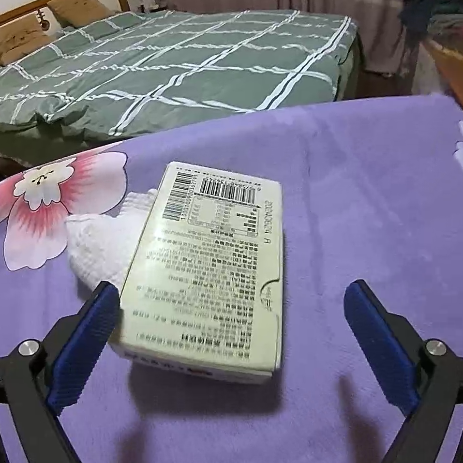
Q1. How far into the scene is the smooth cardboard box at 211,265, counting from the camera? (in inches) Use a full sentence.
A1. Relative to the camera, the smooth cardboard box at 211,265 sits at a depth of 5.4 in.

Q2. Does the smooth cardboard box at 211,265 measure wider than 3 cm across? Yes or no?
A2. Yes.

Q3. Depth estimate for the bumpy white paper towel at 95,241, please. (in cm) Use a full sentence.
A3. The bumpy white paper towel at 95,241 appears at a camera distance of 16.8 cm.

